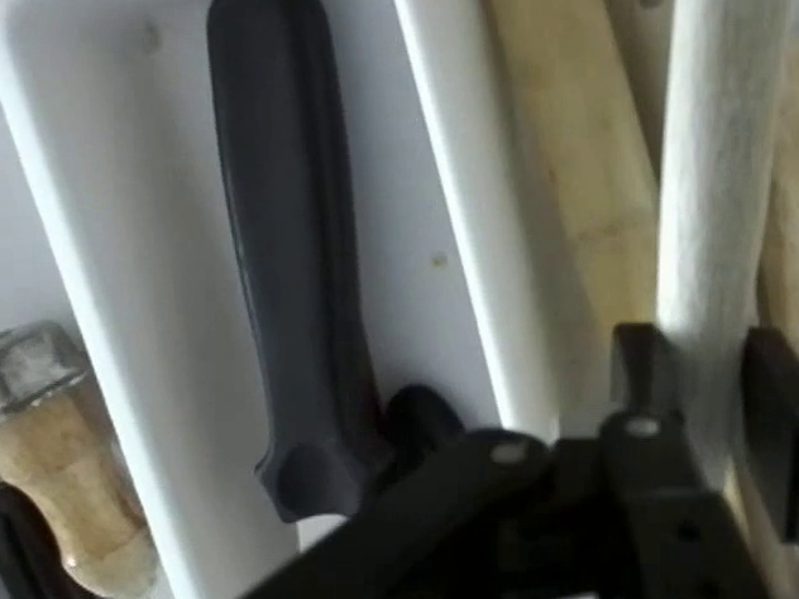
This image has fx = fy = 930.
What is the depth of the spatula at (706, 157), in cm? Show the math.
True span ≈ 1.8 cm
Edges: (662, 154), (772, 163)
Span in pixels = √((772 − 662)² + (163 − 154)²) = 110 px
Depth = focal length × true span ÷ span in pixels = 930 × 1.8 ÷ 110 = 15.2 cm
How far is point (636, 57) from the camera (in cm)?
21.2
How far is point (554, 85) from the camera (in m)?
0.21
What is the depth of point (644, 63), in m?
0.21
